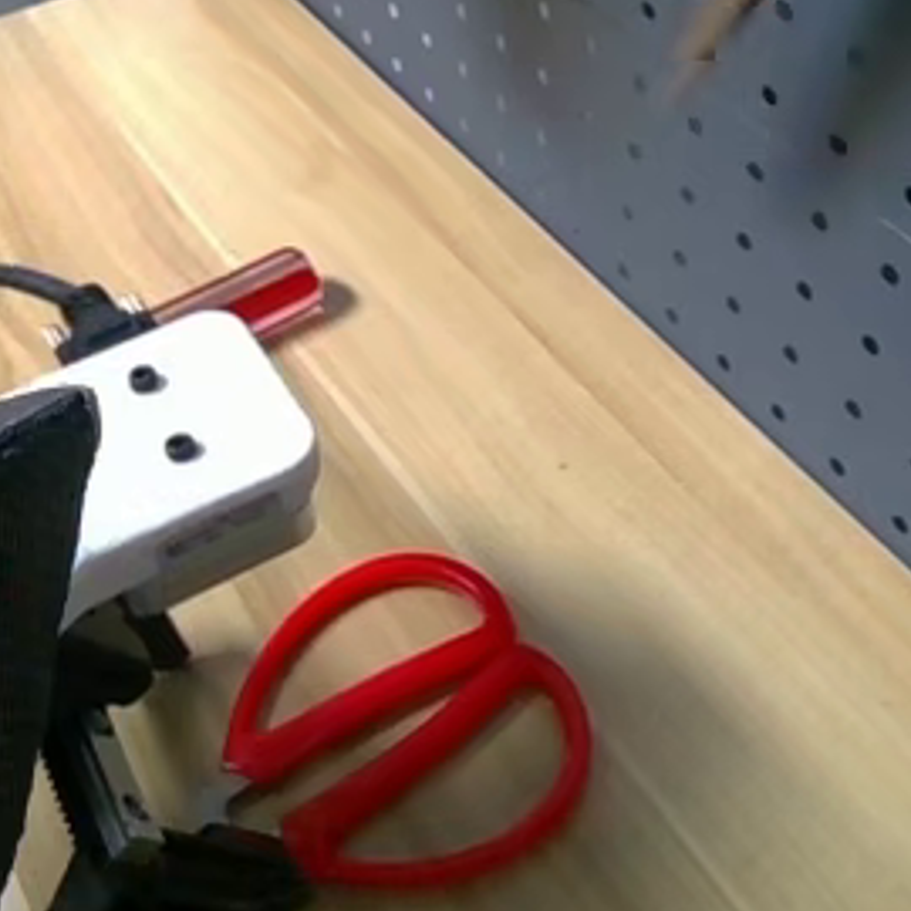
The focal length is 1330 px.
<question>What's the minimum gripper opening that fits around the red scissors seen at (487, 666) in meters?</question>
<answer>0.088</answer>
